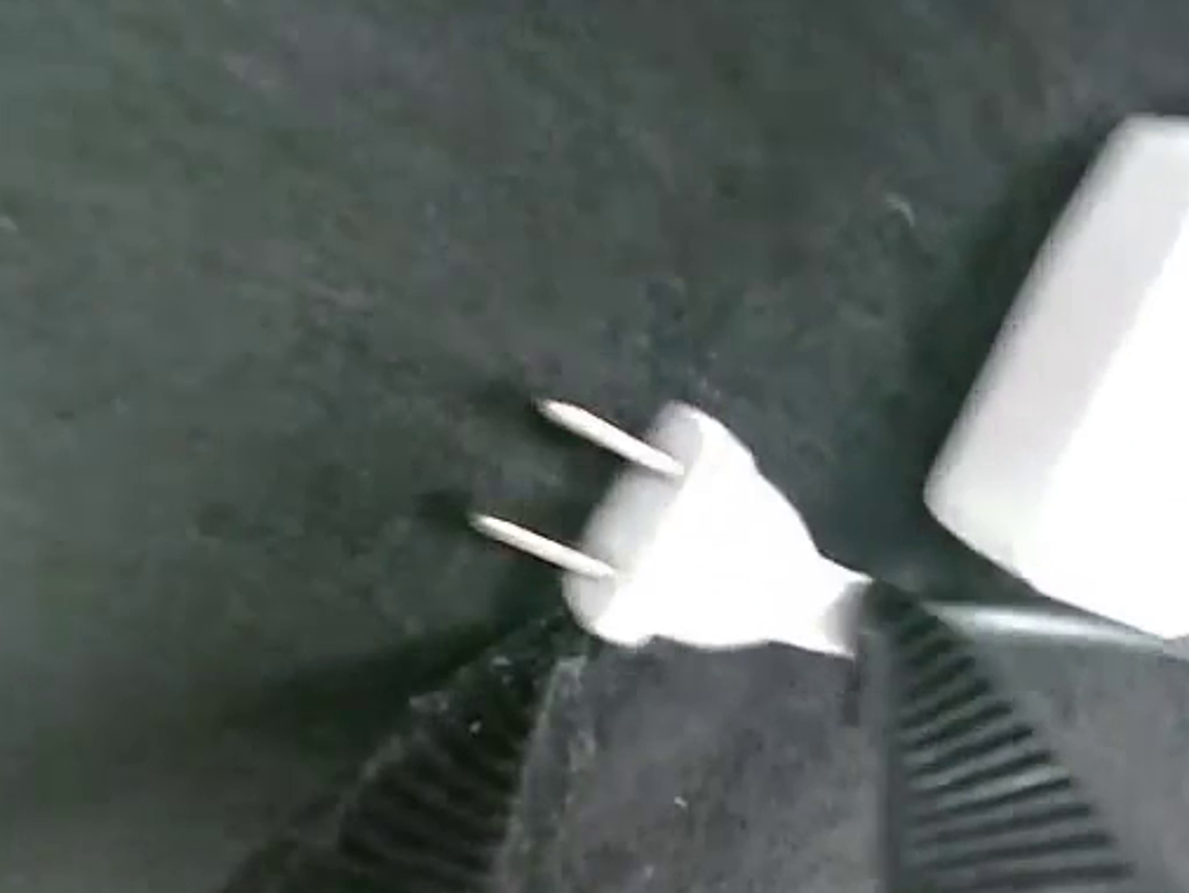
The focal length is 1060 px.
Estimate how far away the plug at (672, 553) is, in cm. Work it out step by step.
Real span ~ 2.4 cm
Opposite edges: (594, 635), (755, 467)
Apparent span = sqrt((755 - 594)**2 + (635 - 467)**2) = 233 px
Depth = focal length * real span / apparent span = 1060 * 2.4 / 233 = 10.9 cm
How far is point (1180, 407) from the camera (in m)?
0.11
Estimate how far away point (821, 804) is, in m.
0.15
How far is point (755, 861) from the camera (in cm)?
14.7
